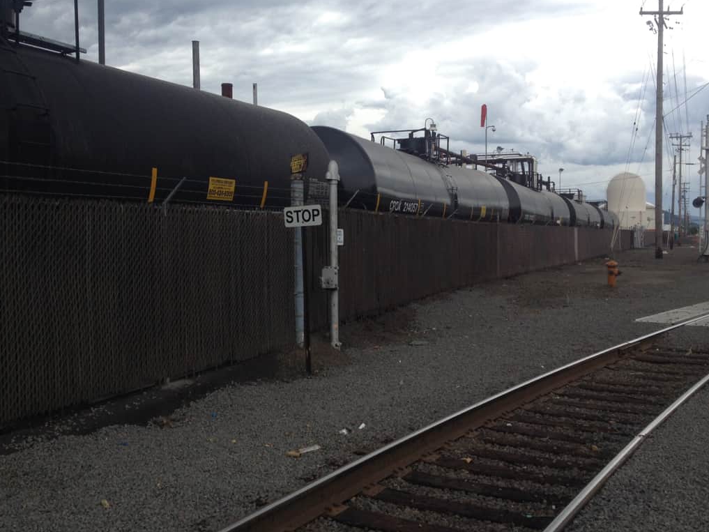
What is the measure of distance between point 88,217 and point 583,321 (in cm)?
1160

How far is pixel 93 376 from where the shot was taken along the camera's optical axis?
7.78 m

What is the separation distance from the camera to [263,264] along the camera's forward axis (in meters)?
10.7

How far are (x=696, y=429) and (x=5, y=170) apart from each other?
23.7 ft

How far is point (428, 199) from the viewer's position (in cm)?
1817

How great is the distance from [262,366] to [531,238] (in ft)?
65.3

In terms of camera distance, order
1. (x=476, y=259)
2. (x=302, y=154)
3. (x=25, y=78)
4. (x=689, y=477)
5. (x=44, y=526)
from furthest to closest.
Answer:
(x=476, y=259) → (x=302, y=154) → (x=25, y=78) → (x=689, y=477) → (x=44, y=526)

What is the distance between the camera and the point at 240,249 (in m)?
10.2

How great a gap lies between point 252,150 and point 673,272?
26306mm

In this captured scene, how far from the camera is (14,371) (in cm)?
686

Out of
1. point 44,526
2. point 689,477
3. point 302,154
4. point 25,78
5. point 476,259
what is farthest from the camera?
point 476,259

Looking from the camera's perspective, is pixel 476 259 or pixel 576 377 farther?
pixel 476 259

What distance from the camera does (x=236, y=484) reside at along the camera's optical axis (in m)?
5.67

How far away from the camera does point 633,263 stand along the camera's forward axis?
3735cm

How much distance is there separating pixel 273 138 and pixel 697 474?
7.48 meters

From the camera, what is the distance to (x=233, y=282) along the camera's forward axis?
399 inches

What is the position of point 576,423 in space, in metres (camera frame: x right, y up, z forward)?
(2.27, -1.61, 7.39)

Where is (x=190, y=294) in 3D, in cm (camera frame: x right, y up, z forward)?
(-213, -37, 933)

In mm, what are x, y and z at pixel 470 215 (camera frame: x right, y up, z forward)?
(3478, 1532, 21602)

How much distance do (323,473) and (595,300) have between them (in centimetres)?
1601

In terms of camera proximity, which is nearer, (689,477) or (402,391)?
(689,477)

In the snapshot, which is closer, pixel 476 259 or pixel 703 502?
pixel 703 502

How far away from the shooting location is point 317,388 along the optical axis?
9214 millimetres
